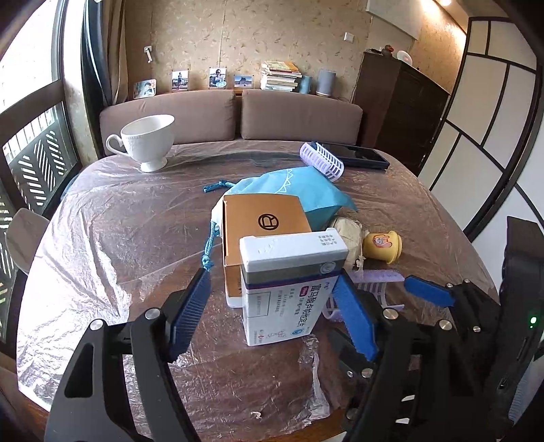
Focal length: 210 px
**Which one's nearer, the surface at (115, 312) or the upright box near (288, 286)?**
the upright box near (288, 286)

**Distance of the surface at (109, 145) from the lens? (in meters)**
0.223 m

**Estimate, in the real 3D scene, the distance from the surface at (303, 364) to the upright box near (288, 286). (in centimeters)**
8.4 cm

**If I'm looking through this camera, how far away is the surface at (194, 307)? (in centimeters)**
8.2 cm

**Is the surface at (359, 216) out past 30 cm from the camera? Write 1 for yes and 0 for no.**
0

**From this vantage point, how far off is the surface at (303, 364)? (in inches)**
5.1 in

